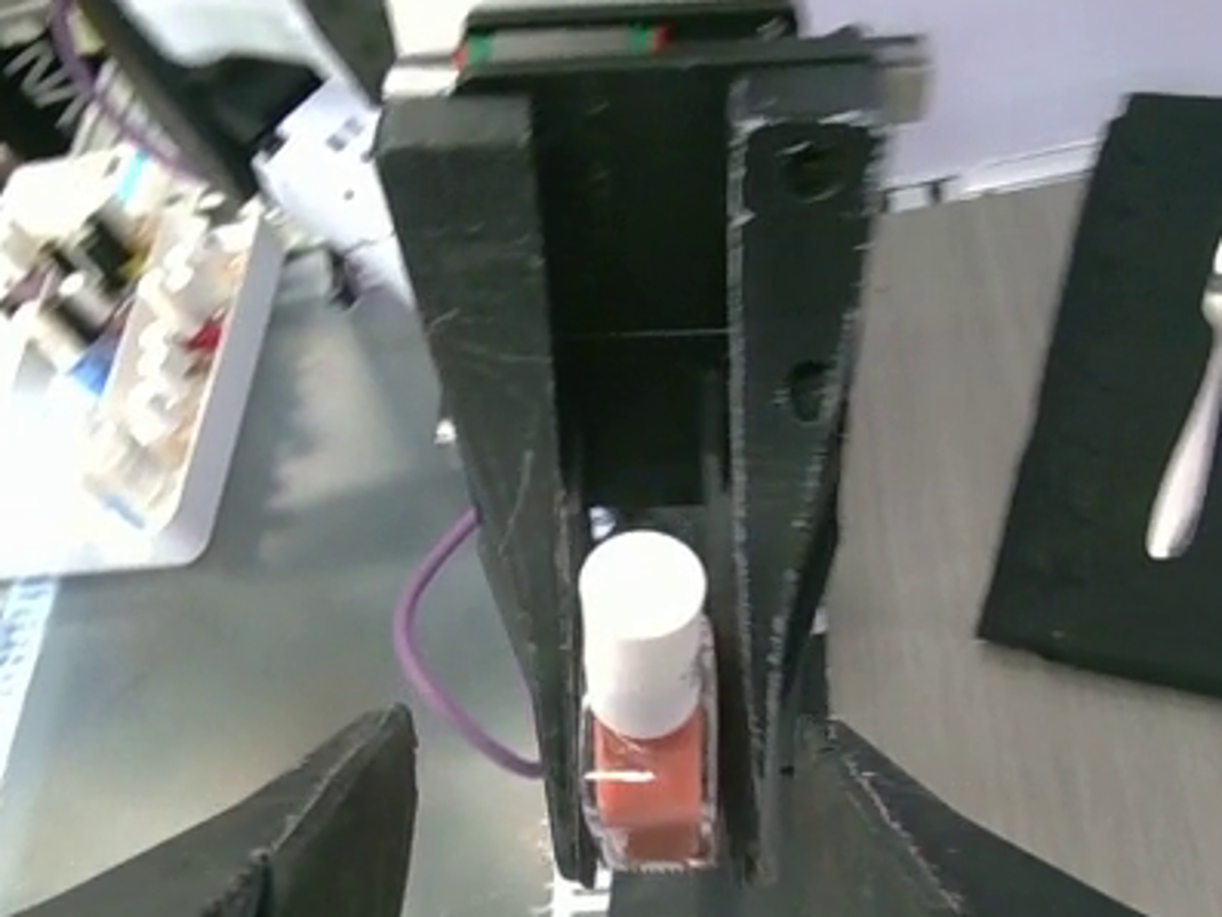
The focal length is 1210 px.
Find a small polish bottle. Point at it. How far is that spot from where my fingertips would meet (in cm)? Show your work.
Where the fingertips would meet: at (597, 738), depth: about 14.9 cm
Small polish bottle: at (647, 638), depth: about 14.7 cm
Ahead = object depth - fingertip depth = 14.7 - 14.9 = -0.2 cm
Right of the fingertips: about 0.6 cm
Down from the fingertips: about -1.2 cm
Straight-line distance = sqrt(ahead^2 + right^2 + down^2) = sqrt((-0.2)^2 + 0.6^2 + (-1.2)^2) = 1.4 cm
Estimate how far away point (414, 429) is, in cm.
70.7
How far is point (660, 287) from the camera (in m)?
0.194
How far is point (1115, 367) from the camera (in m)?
0.583
